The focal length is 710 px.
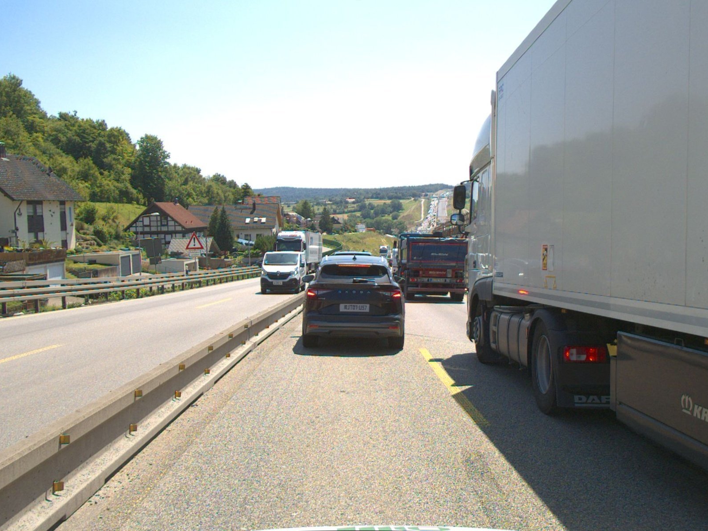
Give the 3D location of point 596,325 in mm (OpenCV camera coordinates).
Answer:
(2245, 535, 6616)

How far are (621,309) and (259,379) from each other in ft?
17.1

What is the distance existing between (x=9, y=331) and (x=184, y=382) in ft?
31.4

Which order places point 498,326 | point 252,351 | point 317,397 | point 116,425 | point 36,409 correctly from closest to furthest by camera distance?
point 116,425 → point 36,409 → point 317,397 → point 498,326 → point 252,351

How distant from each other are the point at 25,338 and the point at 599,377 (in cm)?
1142

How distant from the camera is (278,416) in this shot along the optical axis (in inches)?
277

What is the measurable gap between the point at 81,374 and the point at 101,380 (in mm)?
704

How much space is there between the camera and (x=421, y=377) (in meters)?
9.56

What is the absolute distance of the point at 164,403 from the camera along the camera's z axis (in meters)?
6.72

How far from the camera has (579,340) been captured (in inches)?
263

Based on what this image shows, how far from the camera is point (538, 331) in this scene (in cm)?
776

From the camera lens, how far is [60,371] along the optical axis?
389 inches

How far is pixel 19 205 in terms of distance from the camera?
239 ft

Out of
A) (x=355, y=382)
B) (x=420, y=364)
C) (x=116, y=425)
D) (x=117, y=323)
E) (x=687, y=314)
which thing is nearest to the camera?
(x=687, y=314)

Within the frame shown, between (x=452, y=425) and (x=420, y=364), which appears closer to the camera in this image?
(x=452, y=425)

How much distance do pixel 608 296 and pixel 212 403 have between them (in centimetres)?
421

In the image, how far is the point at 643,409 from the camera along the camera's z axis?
5.11m

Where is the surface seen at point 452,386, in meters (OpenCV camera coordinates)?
(1.24, 1.45, 8.96)

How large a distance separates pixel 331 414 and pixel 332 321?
4.56 metres

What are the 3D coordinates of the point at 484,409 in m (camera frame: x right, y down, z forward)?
(1.37, 1.44, 7.48)

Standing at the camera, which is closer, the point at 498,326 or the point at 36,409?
the point at 36,409

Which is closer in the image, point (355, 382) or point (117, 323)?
point (355, 382)

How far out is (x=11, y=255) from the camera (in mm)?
61144
